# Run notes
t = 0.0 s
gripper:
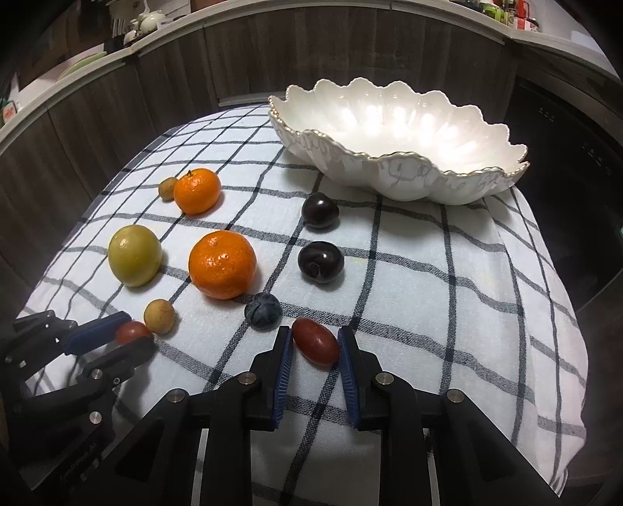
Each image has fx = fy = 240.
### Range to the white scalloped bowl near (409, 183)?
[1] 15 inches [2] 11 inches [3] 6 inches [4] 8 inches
3

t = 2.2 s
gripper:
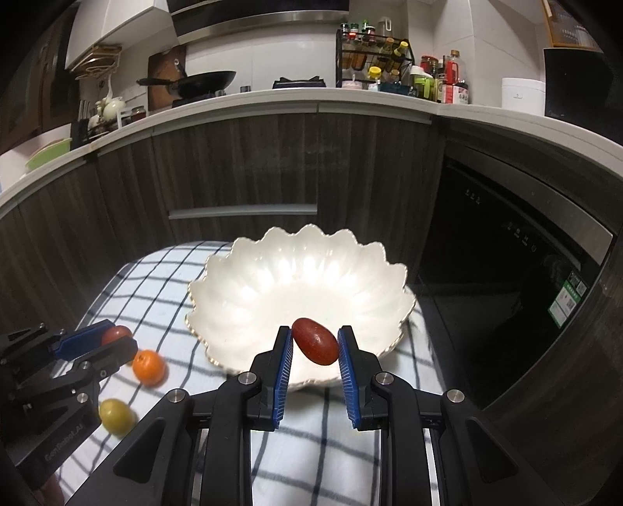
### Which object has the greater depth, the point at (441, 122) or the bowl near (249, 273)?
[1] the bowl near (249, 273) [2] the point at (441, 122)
2

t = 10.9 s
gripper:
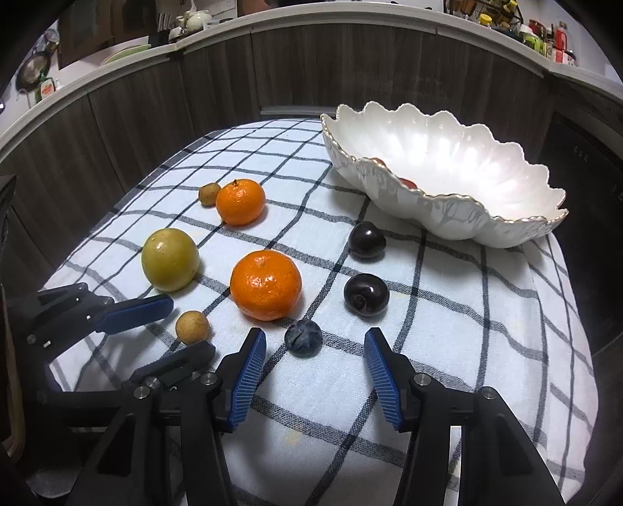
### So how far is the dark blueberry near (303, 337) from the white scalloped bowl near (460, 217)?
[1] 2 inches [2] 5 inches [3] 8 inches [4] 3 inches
2

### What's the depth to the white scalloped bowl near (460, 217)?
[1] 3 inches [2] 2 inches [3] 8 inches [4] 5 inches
4

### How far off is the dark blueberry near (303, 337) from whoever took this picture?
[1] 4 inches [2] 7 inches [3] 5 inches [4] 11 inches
3

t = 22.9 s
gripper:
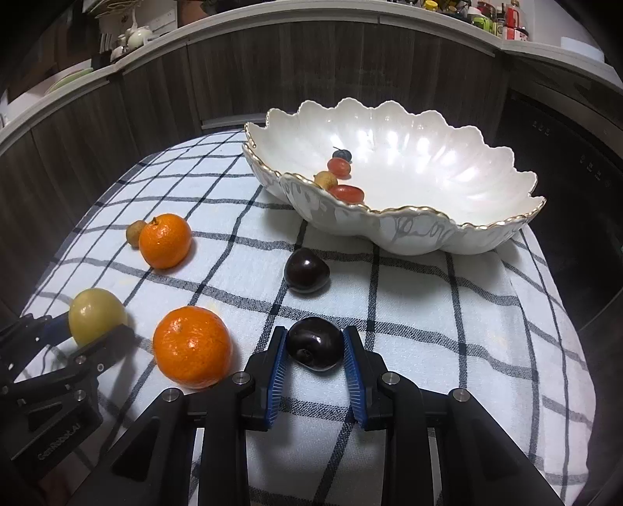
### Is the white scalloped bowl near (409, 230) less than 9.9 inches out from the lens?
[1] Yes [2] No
1

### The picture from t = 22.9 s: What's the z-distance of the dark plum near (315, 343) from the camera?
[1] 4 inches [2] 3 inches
1

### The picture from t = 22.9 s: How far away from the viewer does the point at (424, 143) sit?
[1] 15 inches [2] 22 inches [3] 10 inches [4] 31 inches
3

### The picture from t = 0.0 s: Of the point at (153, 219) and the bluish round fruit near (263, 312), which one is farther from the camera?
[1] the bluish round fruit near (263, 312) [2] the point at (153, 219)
2

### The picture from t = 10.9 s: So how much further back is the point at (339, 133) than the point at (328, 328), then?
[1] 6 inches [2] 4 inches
2

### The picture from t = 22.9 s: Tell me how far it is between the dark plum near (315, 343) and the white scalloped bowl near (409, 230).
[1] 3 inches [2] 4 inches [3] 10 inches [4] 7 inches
1

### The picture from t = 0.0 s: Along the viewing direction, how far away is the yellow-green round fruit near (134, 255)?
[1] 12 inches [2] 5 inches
2

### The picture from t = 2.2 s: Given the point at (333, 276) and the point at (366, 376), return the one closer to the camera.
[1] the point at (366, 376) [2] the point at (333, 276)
1

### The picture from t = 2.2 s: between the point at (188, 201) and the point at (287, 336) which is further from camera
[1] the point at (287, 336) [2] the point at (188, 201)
2

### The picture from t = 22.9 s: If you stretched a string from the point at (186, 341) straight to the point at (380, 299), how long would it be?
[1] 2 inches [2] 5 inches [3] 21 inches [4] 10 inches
2

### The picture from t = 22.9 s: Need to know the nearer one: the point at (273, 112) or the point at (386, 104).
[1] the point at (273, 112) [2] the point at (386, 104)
1

